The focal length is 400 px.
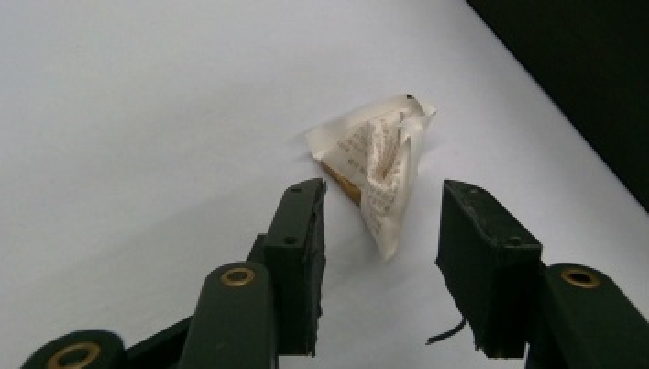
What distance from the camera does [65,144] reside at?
0.489 ft

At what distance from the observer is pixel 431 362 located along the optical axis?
125 mm

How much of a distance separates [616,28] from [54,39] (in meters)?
0.21

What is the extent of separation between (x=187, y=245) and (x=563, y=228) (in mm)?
137

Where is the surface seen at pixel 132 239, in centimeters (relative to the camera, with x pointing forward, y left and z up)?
(13.7, 6.4, -1.9)

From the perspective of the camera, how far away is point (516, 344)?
73 mm

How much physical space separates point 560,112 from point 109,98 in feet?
0.60

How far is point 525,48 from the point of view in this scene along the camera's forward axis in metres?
0.16

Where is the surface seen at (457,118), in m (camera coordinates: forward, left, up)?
(0.161, -0.055, 0.027)

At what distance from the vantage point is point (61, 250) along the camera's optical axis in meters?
0.13

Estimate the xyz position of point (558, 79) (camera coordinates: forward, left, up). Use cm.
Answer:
(15.6, -9.5, 4.2)

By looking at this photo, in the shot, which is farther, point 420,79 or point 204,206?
point 420,79

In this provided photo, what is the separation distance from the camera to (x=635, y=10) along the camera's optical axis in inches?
4.68

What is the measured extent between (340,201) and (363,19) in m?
0.09

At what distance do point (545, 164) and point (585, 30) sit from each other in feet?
0.17

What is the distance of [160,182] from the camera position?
0.476ft

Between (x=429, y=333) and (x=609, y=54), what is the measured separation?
11.4cm

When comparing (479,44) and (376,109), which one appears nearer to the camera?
(376,109)

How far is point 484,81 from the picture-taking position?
169mm

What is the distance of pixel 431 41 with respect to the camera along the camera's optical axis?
0.18 m

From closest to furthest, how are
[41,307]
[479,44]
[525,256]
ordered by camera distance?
[525,256], [41,307], [479,44]

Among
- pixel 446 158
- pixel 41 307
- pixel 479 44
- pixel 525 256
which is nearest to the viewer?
pixel 525 256

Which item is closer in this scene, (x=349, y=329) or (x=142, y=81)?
(x=349, y=329)
